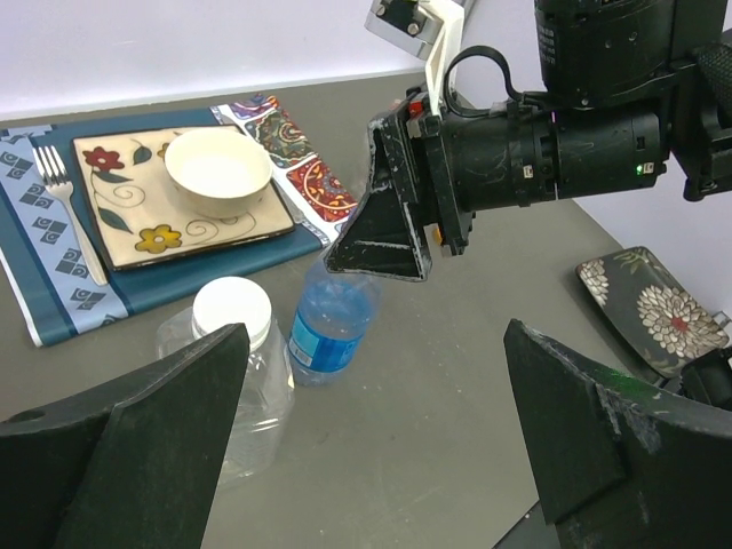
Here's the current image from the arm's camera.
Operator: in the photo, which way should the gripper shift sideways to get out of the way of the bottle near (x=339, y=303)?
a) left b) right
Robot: b)
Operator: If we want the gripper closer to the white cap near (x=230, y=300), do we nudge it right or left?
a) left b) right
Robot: a)
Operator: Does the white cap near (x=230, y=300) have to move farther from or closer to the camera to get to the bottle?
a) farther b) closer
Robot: a)
